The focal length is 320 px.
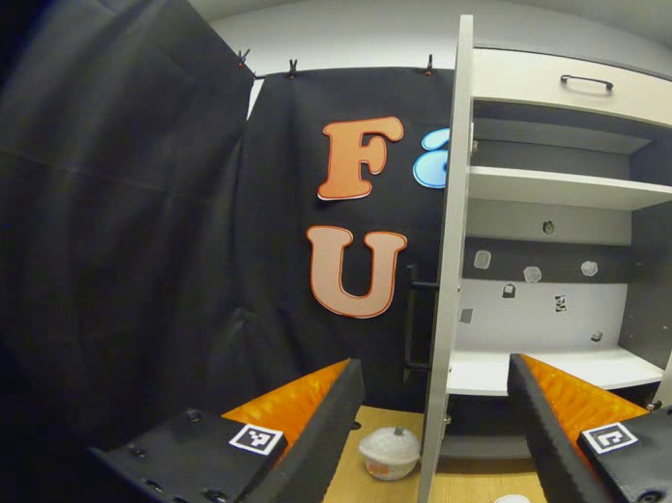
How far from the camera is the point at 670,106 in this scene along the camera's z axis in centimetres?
29.8

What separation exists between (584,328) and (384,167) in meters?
0.832

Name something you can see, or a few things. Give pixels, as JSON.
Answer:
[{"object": "small white lidded cup", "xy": [391, 452]}]

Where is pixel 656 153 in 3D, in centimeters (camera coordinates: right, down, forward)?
(75.6, -26.2, 40.7)

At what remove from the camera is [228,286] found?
1.084 m

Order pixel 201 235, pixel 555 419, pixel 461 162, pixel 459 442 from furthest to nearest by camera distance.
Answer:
1. pixel 201 235
2. pixel 459 442
3. pixel 461 162
4. pixel 555 419

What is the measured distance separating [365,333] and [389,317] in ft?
0.348

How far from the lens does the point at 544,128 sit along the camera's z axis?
1.858ft

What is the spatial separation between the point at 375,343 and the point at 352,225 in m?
0.444

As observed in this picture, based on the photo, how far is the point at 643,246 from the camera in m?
0.487

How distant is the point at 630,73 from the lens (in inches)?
13.17

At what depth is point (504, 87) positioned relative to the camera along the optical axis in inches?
18.29

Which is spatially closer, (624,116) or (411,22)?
(624,116)

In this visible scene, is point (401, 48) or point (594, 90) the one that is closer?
point (594, 90)

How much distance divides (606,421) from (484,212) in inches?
29.25

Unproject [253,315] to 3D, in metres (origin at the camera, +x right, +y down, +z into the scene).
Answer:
(-0.308, 0.258, 1.076)

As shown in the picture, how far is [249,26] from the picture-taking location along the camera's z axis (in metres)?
1.529

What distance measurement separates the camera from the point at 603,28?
2.906ft
